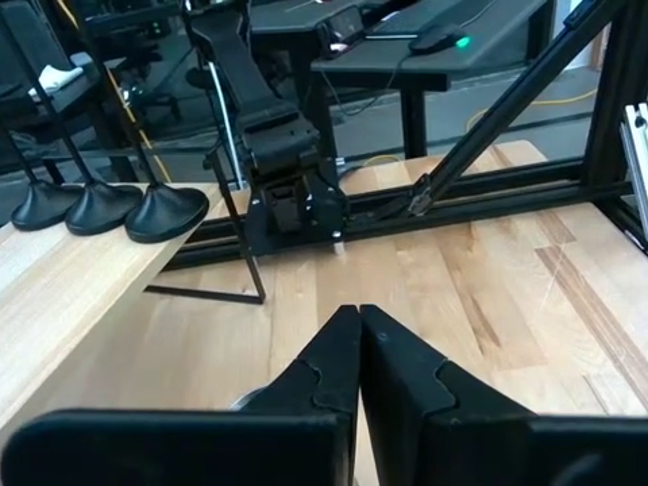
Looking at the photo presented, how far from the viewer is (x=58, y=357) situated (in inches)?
9.77

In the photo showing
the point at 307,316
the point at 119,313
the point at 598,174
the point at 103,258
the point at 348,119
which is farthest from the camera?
the point at 348,119

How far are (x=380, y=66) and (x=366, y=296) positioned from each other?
566mm

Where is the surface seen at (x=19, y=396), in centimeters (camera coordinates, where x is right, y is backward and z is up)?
(-16.5, -23.0, -8.3)

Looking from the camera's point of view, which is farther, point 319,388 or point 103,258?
point 103,258

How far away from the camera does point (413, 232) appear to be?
0.518 m

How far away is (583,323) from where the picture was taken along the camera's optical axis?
0.379m

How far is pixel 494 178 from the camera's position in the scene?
1.778 feet

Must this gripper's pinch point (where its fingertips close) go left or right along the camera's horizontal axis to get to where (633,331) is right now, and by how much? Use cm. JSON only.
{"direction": "right", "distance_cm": 24.9}

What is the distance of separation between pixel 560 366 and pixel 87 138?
229.4 cm

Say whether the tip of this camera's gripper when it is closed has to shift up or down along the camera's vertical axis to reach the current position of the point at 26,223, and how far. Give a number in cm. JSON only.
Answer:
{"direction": "up", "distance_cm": 3.7}

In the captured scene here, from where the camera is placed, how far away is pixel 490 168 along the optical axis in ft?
1.963

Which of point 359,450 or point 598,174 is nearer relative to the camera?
point 359,450

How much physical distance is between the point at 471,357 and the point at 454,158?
211 millimetres

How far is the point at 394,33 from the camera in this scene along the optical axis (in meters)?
0.938

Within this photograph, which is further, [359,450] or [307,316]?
[307,316]

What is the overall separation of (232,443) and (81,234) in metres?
0.373

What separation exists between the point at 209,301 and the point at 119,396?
5.17 inches

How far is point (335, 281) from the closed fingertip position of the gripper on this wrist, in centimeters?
36.7

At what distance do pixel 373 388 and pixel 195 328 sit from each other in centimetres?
40.4

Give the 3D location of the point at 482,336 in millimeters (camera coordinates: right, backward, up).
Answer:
(139, -385, -82)

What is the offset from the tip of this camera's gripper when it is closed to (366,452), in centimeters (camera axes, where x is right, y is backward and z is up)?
(2.4, -21.1, -13.5)

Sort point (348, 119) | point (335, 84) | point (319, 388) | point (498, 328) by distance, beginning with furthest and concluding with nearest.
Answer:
1. point (348, 119)
2. point (335, 84)
3. point (498, 328)
4. point (319, 388)

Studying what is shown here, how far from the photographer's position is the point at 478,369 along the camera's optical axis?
1.185 feet

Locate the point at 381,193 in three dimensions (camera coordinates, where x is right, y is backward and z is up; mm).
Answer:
(73, -561, 63)

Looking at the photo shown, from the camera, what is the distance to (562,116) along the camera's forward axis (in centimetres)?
236.5

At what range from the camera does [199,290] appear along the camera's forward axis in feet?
1.646
